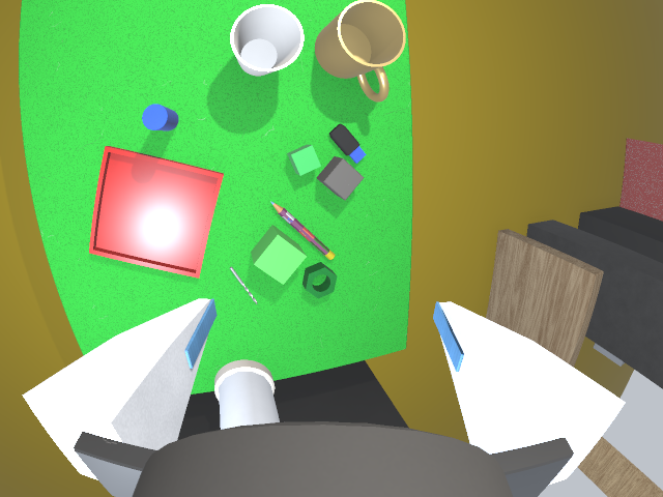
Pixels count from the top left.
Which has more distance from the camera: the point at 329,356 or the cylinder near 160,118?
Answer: The point at 329,356
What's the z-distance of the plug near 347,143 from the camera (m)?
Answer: About 0.399 metres
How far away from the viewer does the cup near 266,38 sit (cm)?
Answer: About 33.3 centimetres
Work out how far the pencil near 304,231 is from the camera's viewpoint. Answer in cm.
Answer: About 42.1 centimetres
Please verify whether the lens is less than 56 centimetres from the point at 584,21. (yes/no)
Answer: No
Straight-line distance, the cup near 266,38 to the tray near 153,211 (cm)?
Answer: About 23.8 centimetres
